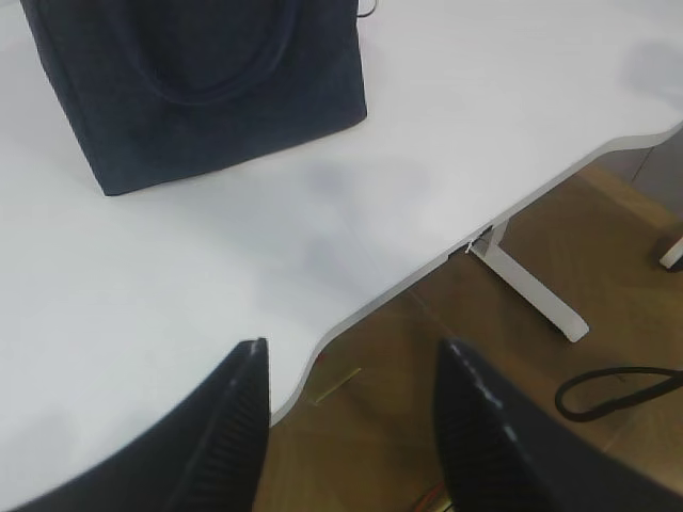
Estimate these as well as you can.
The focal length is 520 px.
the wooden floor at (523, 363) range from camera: 42.3 inches
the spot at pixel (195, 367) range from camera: 11.8 inches
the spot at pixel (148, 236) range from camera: 13.8 inches
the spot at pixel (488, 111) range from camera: 17.6 inches
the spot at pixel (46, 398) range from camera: 11.2 inches
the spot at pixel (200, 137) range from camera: 14.6 inches
